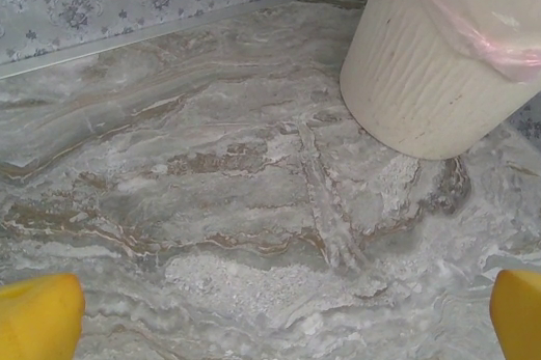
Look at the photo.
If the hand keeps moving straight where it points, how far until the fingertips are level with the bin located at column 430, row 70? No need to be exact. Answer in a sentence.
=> The remaining forward travel before the fingers are even with the bin located at column 430, row 70 is 14 inches.
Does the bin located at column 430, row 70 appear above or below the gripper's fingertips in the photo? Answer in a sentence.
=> The bin located at column 430, row 70 appears above the gripper's fingertips in the photo.
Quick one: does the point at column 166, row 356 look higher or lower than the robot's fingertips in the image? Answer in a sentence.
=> In the image, the point at column 166, row 356 appears lower than the robot's fingertips.
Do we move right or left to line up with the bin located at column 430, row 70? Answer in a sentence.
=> Measured against the claw, the bin located at column 430, row 70 lies right.
